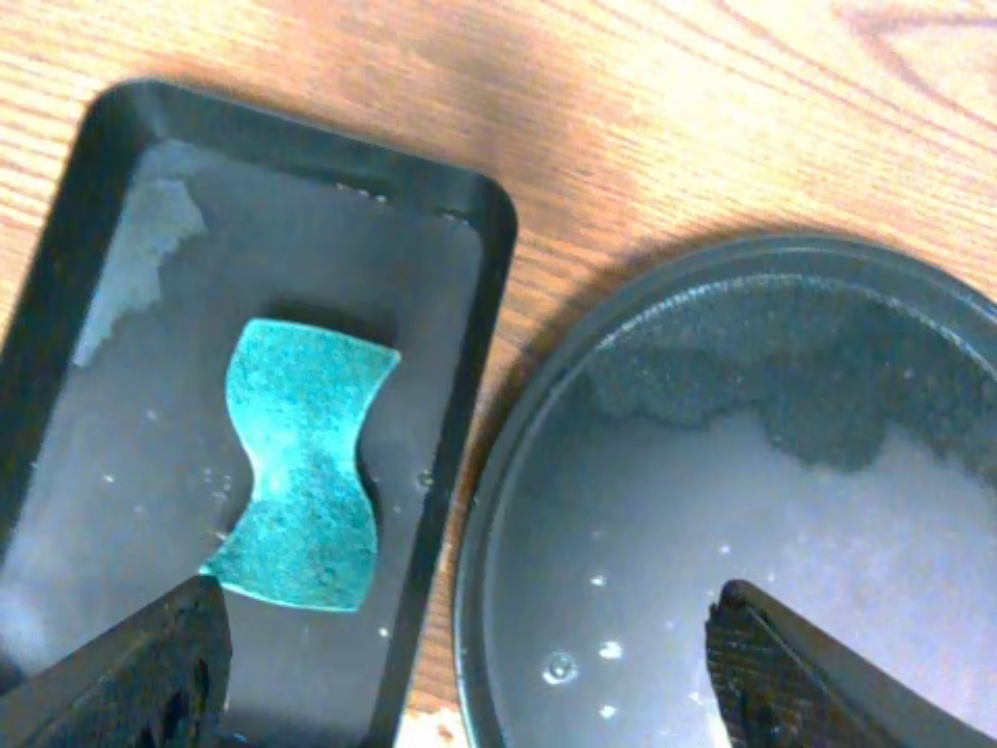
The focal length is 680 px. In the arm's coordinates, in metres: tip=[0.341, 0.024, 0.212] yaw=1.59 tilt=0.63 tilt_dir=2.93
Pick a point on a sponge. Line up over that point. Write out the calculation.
Sponge: pixel (306, 375)
Where the gripper would land: (388, 520)
Gap right in the picture ≈ -0.038 m
Gap up in the picture ≈ 0.062 m
Picture right, in the arm's axes = (cos(yaw), sin(yaw)) = (cos(1.59), sin(1.59)) = (-0.019, 1.000)
Picture up, in the arm's axes = (-sin(yaw), cos(yaw)) = (-1.000, -0.019)
Move = gap right × picture right + gap up × picture up = -0.038 × (-0.019, 1.000) + 0.062 × (-1.000, -0.019) = (-0.061, -0.039) m
Goal = tip + move = (0.341, 0.024) + (-0.061, -0.039) = (0.280, -0.015) m
Length of the move = √((-0.061)² + (-0.039)²) = 0.072 m
Lined up already (within 0.02 m)? 0.072 ≥ 0.02, so no
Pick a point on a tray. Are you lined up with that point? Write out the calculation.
Tray: pixel (237, 217)
Where the gripper would land: (388, 520)
Gap right in the picture ≈ -0.075 m
Gap up in the picture ≈ 0.140 m
Picture right, in the arm's axes = (cos(yaw), sin(yaw)) = (cos(1.59), sin(1.59)) = (-0.019, 1.000)
Picture up, in the arm's axes = (-sin(yaw), cos(yaw)) = (-1.000, -0.019)
Move = gap right × picture right + gap up × picture up = -0.075 × (-0.019, 1.000) + 0.140 × (-1.000, -0.019) = (-0.139, -0.078) m
Goal = tip + move = (0.341, 0.024) + (-0.139, -0.078) = (0.202, -0.054) m
Length of the move = √((-0.139)² + (-0.078)²) = 0.159 m
Lined up (within 0.02 m)? 0.159 ≥ 0.02, so no
